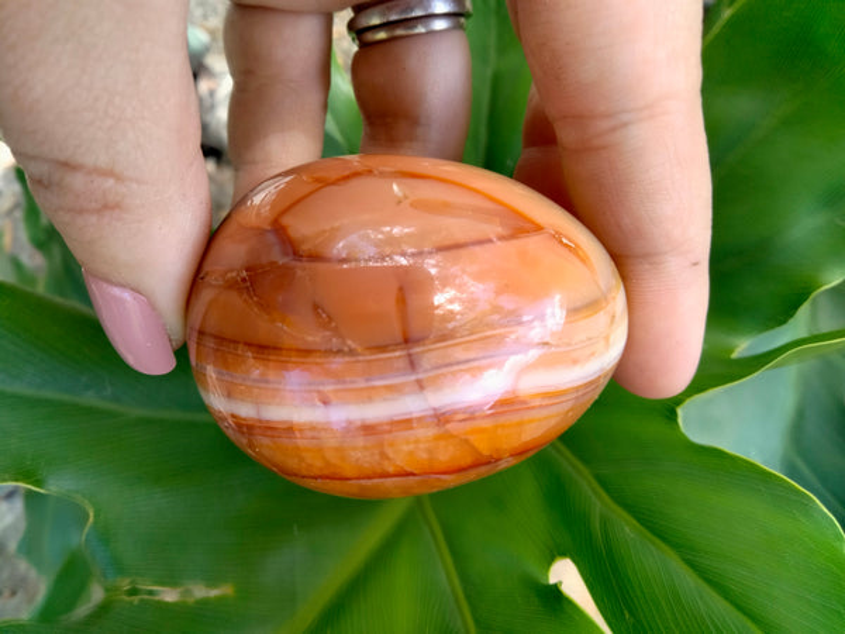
Operator: in the picture how much farther away the point at <840, 203> is than the carnelian egg located at <399, 324>
Give it in metres. Answer in a sentence.
Robot: The depth of the point at <840, 203> exceeds that of the carnelian egg located at <399, 324> by 0.042 m.
Operator: At what distance from the camera does the point at <435, 258> appear (metres)? Answer in a sentence.
Robot: The z-distance from the camera to the point at <435, 258> is 0.129 m.
Operator: Is the point at <64, 169> more in the foreground than the point at <735, 326>?
Robot: yep
